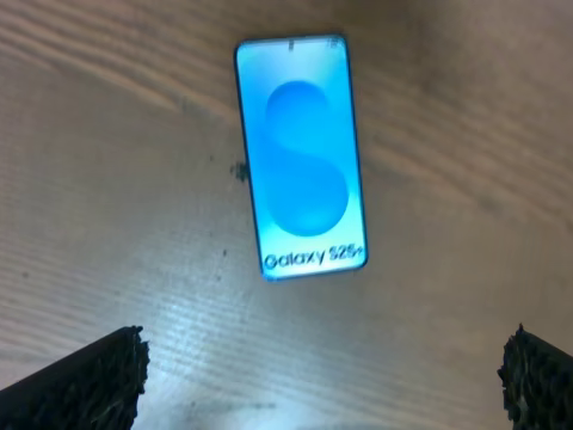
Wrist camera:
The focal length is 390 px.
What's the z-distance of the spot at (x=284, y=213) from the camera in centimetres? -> Depth: 26.2cm.
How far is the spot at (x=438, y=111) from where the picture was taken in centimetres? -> 27.0cm from the camera.
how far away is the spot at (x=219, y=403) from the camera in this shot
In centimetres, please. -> The depth is 28.3cm.
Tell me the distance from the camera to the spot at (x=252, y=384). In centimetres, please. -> That's 28.2cm.
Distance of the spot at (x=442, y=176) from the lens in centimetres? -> Around 27.4cm.
